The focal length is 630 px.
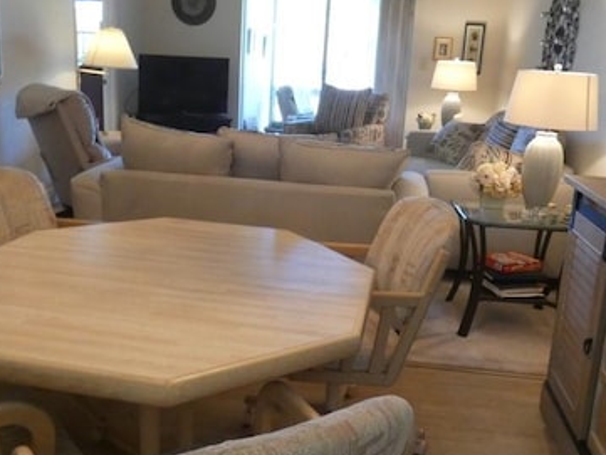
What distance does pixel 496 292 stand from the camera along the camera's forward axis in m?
3.10

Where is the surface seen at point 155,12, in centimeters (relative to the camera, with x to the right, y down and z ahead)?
(-168, -245, 711)

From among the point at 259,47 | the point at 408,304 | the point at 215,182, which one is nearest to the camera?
the point at 408,304

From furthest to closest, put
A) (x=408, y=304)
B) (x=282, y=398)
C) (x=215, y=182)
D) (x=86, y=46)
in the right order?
(x=86, y=46) > (x=215, y=182) > (x=408, y=304) > (x=282, y=398)

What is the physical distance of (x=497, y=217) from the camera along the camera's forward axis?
303 cm

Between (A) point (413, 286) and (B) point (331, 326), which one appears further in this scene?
(A) point (413, 286)

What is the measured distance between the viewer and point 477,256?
307 cm

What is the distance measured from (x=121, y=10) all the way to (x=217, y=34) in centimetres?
111

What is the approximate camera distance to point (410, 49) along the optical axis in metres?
6.92

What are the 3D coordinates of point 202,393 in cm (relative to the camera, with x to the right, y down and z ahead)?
(-19, 31, 120)

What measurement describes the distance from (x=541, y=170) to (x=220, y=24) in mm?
4895

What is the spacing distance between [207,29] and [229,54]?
38 centimetres

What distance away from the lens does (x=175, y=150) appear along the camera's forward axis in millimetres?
2930

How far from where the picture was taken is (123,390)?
1.17m

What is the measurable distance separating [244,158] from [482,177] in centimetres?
124

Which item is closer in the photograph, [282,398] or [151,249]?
[282,398]

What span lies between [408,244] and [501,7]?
576cm

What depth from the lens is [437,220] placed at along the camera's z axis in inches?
74.2

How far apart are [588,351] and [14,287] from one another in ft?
5.58

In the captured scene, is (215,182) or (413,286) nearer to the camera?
(413,286)

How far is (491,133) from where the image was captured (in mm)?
4646

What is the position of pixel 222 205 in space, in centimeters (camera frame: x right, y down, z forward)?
(-37, -10, 292)

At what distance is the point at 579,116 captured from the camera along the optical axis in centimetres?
294
